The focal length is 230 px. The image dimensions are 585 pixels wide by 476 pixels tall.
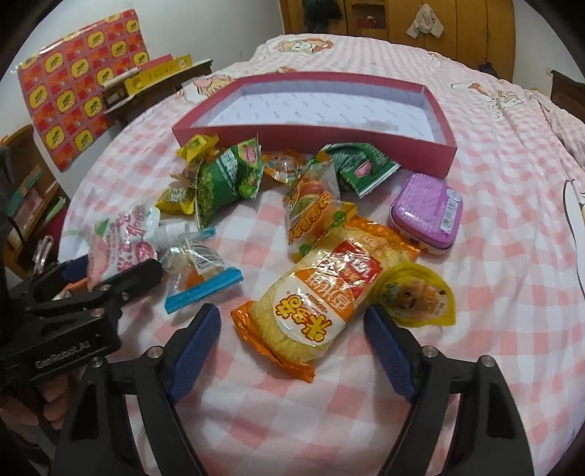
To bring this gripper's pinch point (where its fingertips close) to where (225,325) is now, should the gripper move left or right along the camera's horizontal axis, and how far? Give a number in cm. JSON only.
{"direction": "left", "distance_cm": 4.0}

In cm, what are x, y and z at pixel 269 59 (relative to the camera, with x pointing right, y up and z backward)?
(-8.9, 67.8, -60.9)

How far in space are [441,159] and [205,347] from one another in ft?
0.66

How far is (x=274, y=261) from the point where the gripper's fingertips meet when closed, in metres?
0.03

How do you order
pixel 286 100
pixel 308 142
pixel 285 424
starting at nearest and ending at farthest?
pixel 285 424, pixel 308 142, pixel 286 100

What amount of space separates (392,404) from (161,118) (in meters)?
0.48

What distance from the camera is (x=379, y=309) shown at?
0.10 meters

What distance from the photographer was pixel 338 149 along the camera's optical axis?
13.8cm

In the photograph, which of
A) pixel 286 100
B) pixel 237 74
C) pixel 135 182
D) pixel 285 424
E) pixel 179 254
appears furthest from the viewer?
pixel 237 74

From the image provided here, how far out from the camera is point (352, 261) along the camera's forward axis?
4.16 inches

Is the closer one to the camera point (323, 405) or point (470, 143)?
point (323, 405)

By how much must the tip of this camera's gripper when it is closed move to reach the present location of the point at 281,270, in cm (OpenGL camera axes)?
(-0.8, 2.2, -0.2)

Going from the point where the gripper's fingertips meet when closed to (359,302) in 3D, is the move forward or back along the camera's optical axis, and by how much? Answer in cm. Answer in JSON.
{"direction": "back", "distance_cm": 3.0}

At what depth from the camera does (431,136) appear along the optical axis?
0.19 metres

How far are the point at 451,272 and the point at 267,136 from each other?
171 millimetres

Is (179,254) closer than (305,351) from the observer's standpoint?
No

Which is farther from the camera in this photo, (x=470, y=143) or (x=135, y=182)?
(x=135, y=182)

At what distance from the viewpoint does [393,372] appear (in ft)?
0.24

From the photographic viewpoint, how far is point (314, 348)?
3.62 inches

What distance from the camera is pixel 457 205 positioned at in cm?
12.4

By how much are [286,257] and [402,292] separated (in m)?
0.07

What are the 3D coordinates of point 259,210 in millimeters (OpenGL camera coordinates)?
(-24, 26, -160)

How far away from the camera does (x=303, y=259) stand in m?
0.11

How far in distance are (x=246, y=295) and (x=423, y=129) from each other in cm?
24.3

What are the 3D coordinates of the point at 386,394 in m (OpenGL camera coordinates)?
(0.045, -0.072, -0.085)

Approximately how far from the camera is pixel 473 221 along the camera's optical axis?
0.13 meters

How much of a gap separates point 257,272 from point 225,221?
0.05 m
